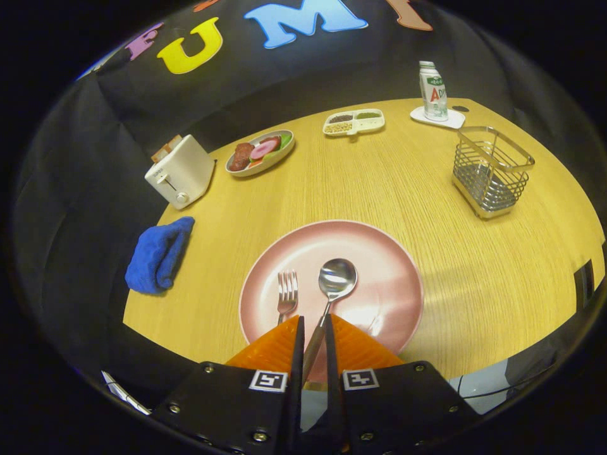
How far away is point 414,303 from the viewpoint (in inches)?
6.52

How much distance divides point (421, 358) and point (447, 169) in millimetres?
320

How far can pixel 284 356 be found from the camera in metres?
0.088

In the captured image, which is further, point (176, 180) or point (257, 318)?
point (176, 180)

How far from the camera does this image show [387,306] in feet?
0.609

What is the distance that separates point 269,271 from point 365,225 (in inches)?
5.50

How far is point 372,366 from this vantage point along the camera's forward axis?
7.2cm

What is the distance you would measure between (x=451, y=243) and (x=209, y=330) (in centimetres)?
36.3

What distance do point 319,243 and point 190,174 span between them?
15.55 inches

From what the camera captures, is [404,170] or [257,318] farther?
[404,170]

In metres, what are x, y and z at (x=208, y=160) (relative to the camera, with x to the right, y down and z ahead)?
(-0.291, -0.234, 0.538)

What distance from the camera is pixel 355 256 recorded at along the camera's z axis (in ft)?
0.772

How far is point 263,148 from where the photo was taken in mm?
478

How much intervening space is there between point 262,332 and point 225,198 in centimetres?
34.6

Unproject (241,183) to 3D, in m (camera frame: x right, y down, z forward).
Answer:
(-0.148, -0.119, 0.457)

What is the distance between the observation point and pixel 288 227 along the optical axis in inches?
12.55

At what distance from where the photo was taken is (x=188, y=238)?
1.320ft

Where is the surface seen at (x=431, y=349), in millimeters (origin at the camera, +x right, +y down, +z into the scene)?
(127, 142, 137)

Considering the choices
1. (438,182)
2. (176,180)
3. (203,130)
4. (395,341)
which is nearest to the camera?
(395,341)

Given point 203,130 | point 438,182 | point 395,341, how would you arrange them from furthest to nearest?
point 203,130 → point 438,182 → point 395,341

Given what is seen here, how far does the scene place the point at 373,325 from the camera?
179 mm

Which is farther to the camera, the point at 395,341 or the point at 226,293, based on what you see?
the point at 226,293

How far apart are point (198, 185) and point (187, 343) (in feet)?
1.367
